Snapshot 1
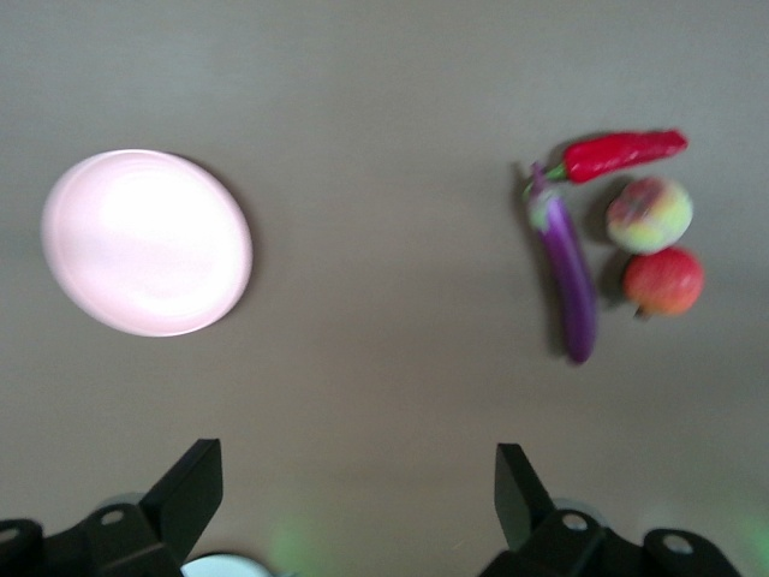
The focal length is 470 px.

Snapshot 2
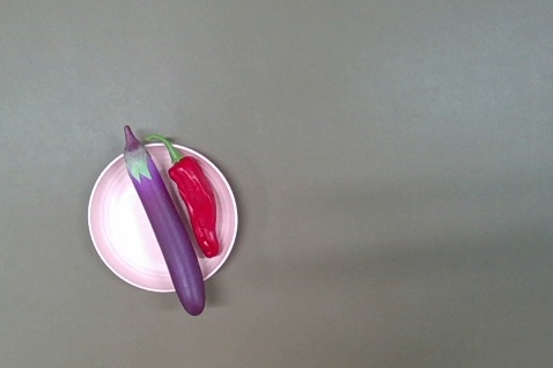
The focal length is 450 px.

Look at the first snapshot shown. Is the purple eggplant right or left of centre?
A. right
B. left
A
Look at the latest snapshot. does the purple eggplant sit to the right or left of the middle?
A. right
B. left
B
